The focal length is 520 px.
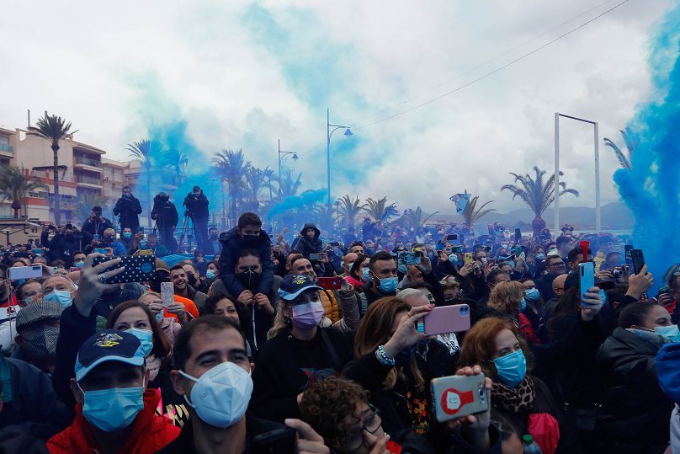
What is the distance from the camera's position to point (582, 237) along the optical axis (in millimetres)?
20466

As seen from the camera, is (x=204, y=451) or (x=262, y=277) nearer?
(x=204, y=451)

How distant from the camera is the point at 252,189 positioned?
47.1 metres

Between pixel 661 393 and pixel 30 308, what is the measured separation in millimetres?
4415

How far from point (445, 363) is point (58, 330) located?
2.87 metres

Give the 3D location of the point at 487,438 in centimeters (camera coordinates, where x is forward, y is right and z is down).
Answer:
(243, 71, 101)

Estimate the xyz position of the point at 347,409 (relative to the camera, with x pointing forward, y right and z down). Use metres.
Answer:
(2.26, 0.03, 0.81)

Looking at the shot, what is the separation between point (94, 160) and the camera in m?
79.1

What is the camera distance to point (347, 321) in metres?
5.02

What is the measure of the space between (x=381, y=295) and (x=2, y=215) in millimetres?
72504

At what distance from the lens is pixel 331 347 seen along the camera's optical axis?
12.7 ft

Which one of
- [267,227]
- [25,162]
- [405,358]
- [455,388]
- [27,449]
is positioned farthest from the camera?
[25,162]

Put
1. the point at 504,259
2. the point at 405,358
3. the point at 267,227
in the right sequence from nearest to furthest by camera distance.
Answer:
1. the point at 405,358
2. the point at 504,259
3. the point at 267,227

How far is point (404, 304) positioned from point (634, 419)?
164 cm

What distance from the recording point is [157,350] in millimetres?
3658

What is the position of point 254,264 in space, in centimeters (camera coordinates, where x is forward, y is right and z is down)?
(600, -99, 43)

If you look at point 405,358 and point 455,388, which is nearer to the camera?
point 455,388

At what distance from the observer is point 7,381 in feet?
9.07

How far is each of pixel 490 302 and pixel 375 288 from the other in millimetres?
1307

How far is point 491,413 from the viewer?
2879 millimetres

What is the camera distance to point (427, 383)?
3.29 metres

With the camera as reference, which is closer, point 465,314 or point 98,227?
point 465,314

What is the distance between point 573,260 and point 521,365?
4.94 meters
